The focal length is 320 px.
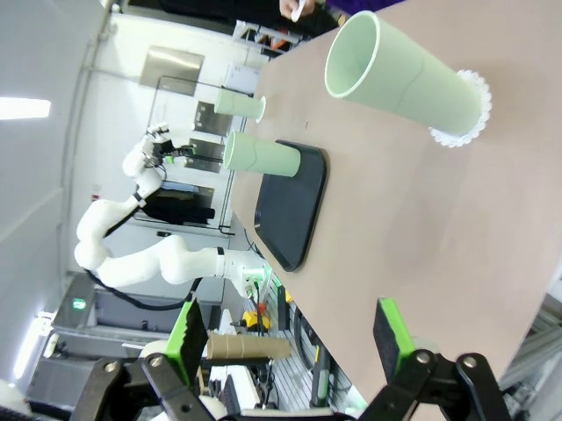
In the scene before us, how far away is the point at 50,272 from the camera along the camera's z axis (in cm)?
357.2

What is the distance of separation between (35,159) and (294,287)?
347.1cm

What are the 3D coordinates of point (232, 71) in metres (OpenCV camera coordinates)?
(-0.724, -2.113, 4.105)

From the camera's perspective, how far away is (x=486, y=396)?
0.07 meters

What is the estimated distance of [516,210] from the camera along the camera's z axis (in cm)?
24.3

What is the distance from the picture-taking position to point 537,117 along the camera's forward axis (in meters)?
0.22

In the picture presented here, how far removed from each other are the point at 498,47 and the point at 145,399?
1.383 ft

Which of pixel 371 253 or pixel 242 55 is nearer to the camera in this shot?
pixel 371 253

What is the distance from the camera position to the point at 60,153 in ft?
10.90

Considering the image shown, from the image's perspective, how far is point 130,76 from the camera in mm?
3705

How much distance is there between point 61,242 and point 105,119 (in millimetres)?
1909

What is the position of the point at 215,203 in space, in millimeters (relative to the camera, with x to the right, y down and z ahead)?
(-987, -253, 4539)

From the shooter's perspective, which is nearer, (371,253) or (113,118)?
(371,253)

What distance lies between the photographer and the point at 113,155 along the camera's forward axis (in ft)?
12.80

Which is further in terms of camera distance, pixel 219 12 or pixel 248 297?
pixel 219 12

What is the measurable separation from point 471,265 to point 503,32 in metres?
0.27

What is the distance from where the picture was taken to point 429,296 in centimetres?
33.1

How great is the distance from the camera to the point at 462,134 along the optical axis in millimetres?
309

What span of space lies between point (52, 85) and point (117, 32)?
58.68 inches

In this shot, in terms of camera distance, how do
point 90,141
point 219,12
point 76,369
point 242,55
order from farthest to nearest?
point 242,55, point 90,141, point 76,369, point 219,12

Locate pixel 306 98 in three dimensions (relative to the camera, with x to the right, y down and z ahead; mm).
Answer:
(55, -293, 720)

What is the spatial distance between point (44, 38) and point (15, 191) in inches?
59.95

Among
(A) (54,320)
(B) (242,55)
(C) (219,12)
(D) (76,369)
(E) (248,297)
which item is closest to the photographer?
(E) (248,297)
